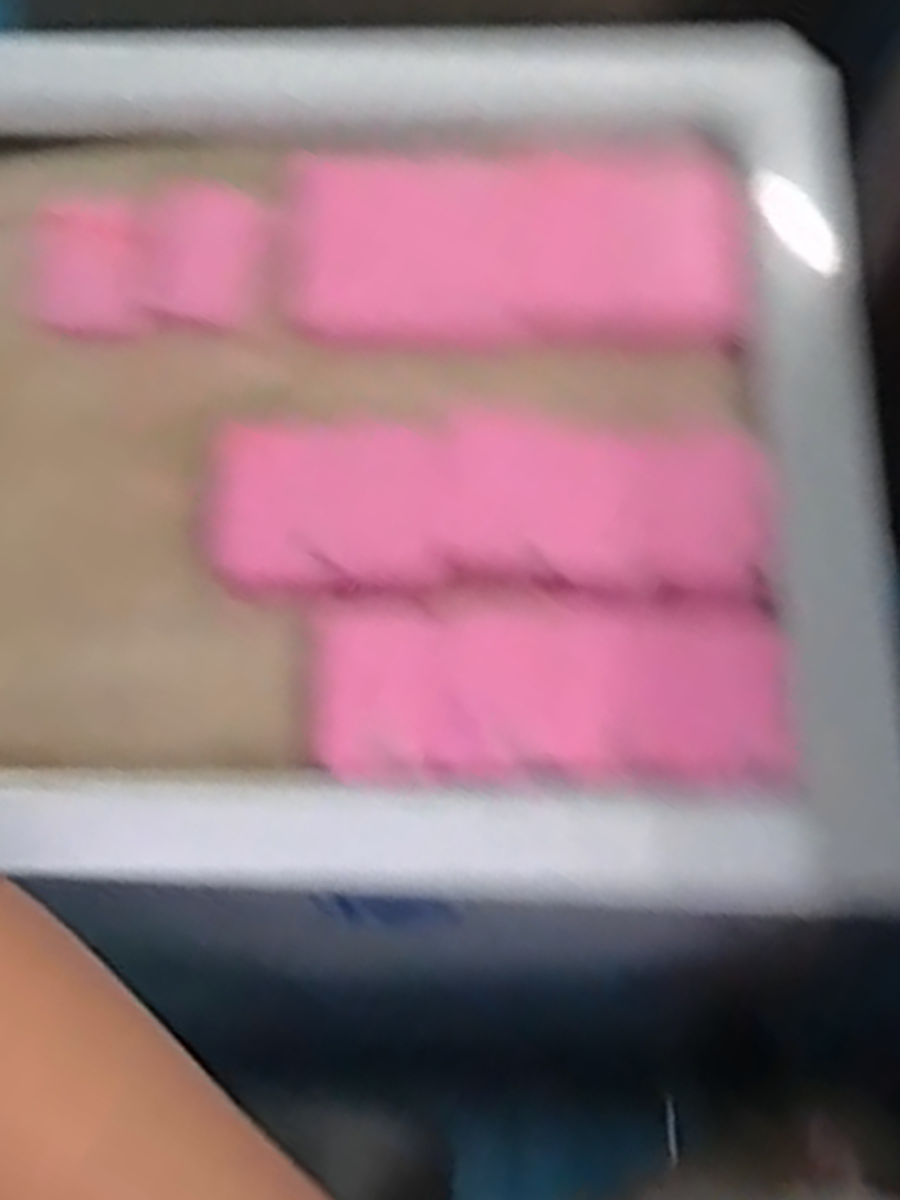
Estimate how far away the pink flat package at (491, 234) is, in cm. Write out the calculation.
Endpoints: (291, 248), (741, 242)
Real span ≈ 20.8 cm
Apparent span = √((741 − 291)² + (248 − 242)²) = 450 px
Focal length ≈ 1440 px
Distance = focal length × real span / apparent span = 1440 × 20.8 / 450 = 66.6 cm
